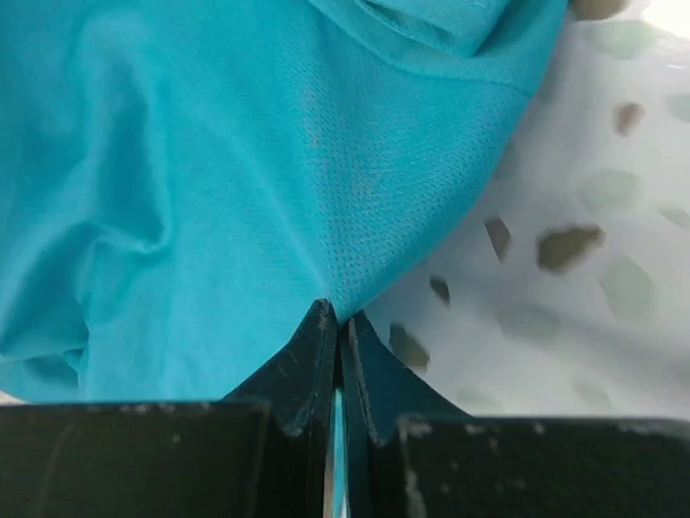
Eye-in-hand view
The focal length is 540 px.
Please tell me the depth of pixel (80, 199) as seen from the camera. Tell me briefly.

24.5 cm.

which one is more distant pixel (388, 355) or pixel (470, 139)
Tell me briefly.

Probably pixel (470, 139).

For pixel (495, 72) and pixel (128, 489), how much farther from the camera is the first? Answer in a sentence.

The gap is 11.1 cm.

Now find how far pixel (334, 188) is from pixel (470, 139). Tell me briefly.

roughly 3.8 cm

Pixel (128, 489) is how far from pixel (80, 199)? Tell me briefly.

Straight line: 24.3 cm.

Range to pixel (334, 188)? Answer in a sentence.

It's about 14.4 cm away.

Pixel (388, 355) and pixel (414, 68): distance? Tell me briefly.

Just about 9.0 cm.

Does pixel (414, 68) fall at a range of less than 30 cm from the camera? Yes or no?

Yes.

